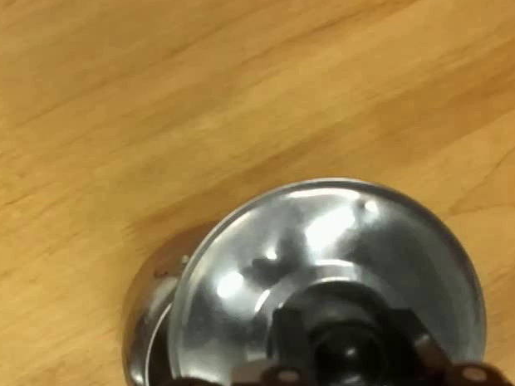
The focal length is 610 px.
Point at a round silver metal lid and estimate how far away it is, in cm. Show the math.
Pixel: (328, 229)
Endpoints: (175, 292), (469, 261)
Span in the image = √((469 − 175)² + (292 − 261)²) = 296 px
Actual span ≈ 8.6 cm
Distance = focal length × actual span ÷ span in the image = 610 × 8.6 ÷ 296 = 17.7 cm
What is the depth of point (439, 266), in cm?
17.7
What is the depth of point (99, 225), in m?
0.305
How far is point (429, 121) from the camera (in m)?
0.328
